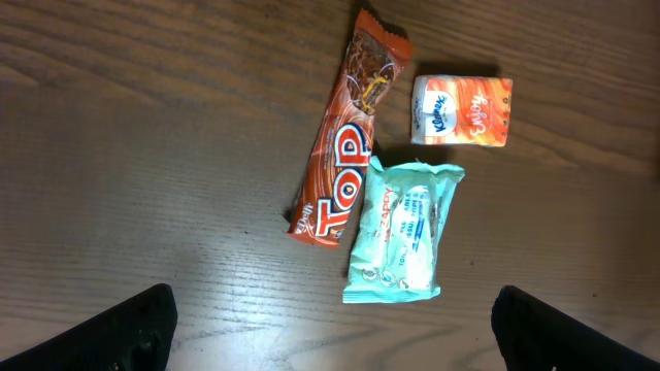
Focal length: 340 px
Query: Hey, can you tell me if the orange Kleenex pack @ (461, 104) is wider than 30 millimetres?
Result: Yes
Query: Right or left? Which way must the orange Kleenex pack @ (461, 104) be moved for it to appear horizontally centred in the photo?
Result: Left
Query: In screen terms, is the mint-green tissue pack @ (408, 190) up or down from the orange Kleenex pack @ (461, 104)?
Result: Down
